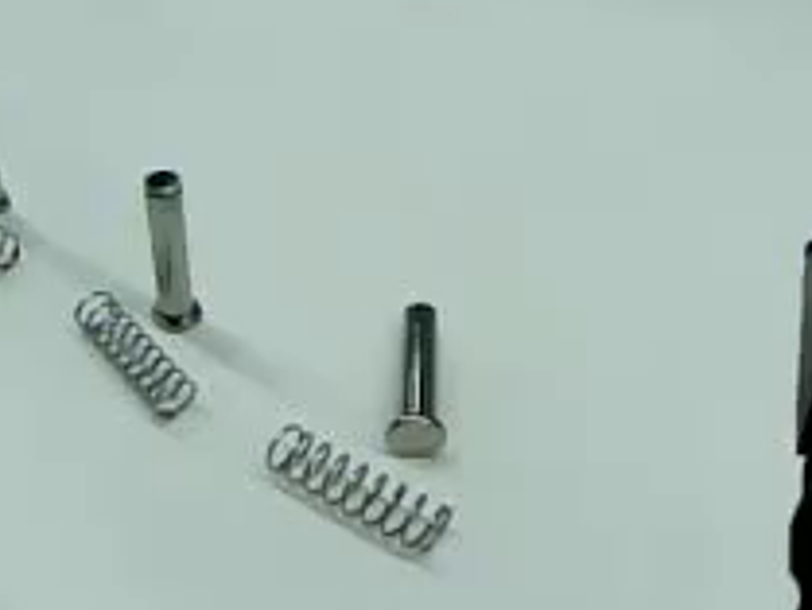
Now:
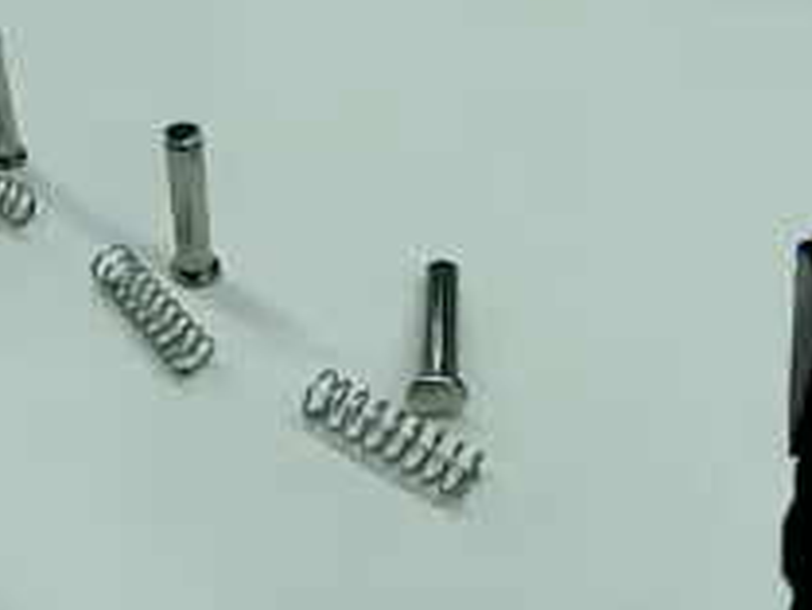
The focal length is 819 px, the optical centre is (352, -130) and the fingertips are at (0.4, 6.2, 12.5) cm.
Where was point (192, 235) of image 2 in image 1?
[173, 280]
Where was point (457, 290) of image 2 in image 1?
[435, 333]
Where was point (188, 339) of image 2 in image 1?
[170, 383]
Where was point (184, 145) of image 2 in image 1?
[164, 193]
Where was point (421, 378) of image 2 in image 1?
[399, 419]
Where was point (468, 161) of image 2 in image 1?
[444, 200]
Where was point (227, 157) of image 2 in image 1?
[207, 202]
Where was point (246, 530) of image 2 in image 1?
[224, 572]
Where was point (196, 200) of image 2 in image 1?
[176, 246]
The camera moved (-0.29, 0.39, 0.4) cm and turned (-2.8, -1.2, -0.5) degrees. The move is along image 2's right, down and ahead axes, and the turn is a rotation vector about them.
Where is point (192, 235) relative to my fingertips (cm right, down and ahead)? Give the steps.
Same point in image 1: (173, 280)
Lens distortion: too large to triangulate
Estimated depth: about 23.6 cm
Right of the camera: about -5.0 cm
Down from the camera: about 11.5 cm
From the fingertips = (right, down, depth) - fingertips = (-5.0, 11.5, 23.6) - (0.4, 6.2, 12.5) = (-5.4, 5.3, 11.1) cm
Between the fingers? no
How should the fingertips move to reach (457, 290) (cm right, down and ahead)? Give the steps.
Same point in image 1: (435, 333)
Lens distortion: too large to triangulate
Estimated depth: about 24.2 cm
Right of the camera: about 3.4 cm
Down from the camera: about 13.8 cm
From the fingertips = (right, down, depth) - fingertips = (3.4, 13.8, 24.2) - (0.4, 6.2, 12.5) = (3.0, 7.6, 11.7) cm
Between the fingers? no
